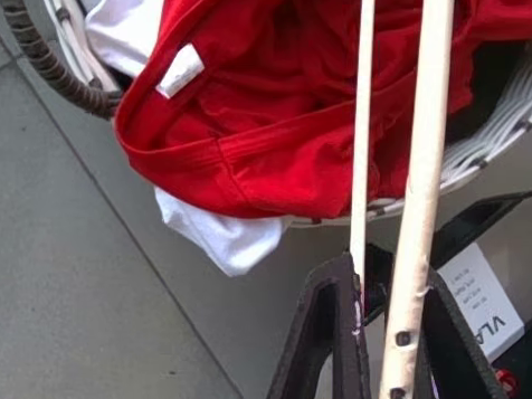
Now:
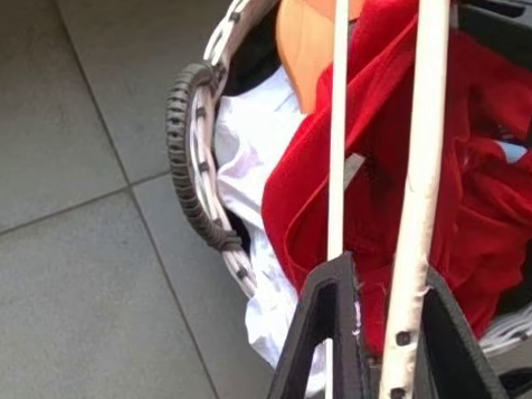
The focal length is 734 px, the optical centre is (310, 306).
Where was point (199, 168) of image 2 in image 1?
[58, 18]
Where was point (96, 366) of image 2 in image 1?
[21, 271]
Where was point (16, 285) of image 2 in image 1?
out of view
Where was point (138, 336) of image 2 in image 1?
[61, 231]
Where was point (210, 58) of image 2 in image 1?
out of view
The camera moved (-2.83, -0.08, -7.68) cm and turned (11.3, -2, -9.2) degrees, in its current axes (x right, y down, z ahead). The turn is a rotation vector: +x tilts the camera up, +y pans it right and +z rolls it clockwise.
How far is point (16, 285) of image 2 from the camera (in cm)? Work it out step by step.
Match in image 1: out of view, so can't triangulate
Depth ~ 79.5 cm
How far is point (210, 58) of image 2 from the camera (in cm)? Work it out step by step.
Match in image 1: out of view, so can't triangulate
Depth ~ 52.1 cm
